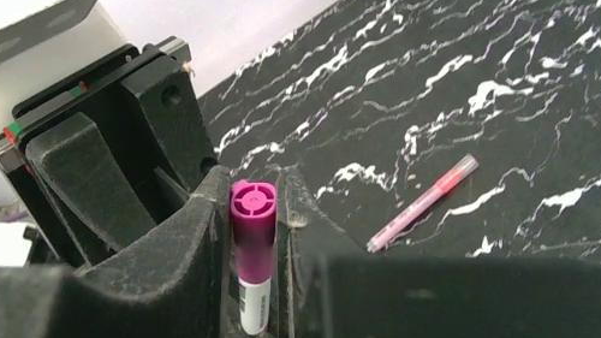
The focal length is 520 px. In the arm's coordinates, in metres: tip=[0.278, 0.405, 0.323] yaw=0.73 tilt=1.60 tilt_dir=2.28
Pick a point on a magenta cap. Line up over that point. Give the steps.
Magenta cap: pixel (251, 195)
Spot straight below the gripper: below the image
Error right in the image ~ 0.007 m
Error up in the image ~ -0.015 m, after correcting for the viewing angle (in raw pixels, the point is above the landing spot)
Image right, in the arm's axes = (cos(yaw), sin(yaw)) = (cos(0.73), sin(0.73)) = (0.745, 0.667)
Image up, in the arm's axes = (-sin(yaw), cos(yaw)) = (-0.667, 0.745)
Move = error right * image right + error up * image up = 0.007 * (0.745, 0.667) + (-0.015) * (-0.667, 0.745) = (0.015, -0.007) m
Target = tip + move = (0.278, 0.405) + (0.015, -0.007) = (0.293, 0.398) m
Length of the move = sqrt(0.015**2 + (-0.007)**2) = 0.017 m
Lined up before moving (within 0.02 m)? 0.017 < 0.02, so yes
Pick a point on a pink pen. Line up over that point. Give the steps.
Pink pen: pixel (460, 171)
Spot straight below the gripper: below the image
Error right in the image ~ 0.024 m
Error up in the image ~ 0.177 m
Image right, in the arm's axes = (cos(yaw), sin(yaw)) = (cos(0.73), sin(0.73)) = (0.745, 0.667)
Image up, in the arm's axes = (-sin(yaw), cos(yaw)) = (-0.667, 0.745)
Move = error right * image right + error up * image up = 0.024 * (0.745, 0.667) + 0.177 * (-0.667, 0.745) = (-0.100, 0.148) m
Target = tip + move = (0.278, 0.405) + (-0.100, 0.148) = (0.178, 0.553) m
Length of the move = sqrt((-0.100)**2 + 0.148**2) = 0.179 m
Lined up before moving (within 0.02 m)? 0.179 >= 0.02, so no
